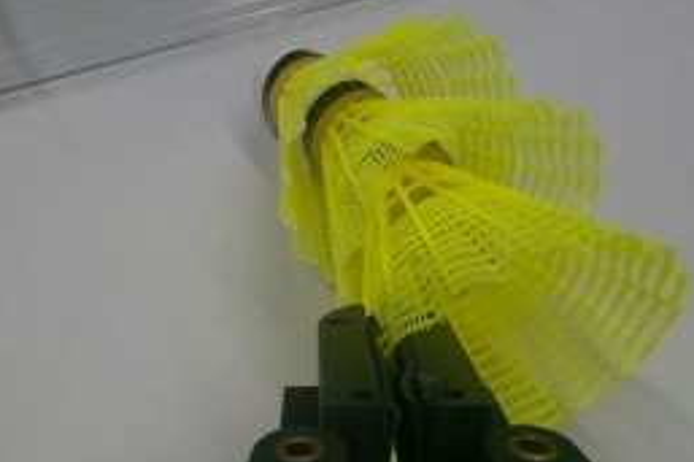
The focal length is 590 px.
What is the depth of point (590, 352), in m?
0.14
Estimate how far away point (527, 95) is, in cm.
20.7
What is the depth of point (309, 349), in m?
0.14
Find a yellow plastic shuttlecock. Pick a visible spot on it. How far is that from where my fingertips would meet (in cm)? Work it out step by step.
Where the fingertips would meet: pixel (374, 350), depth ≈ 11.2 cm
Yellow plastic shuttlecock: pixel (441, 168), depth ≈ 10.4 cm
Ahead = object depth − fingertip depth = 10.4 − 11.2 = -0.8 cm
Right of the fingertips ≈ 1.1 cm
Down from the fingertips ≈ -3.3 cm
Distance = √(ahead² + right² + down²) = √((-0.8)² + 1.1² + (-3.3)²) = 3.6 cm
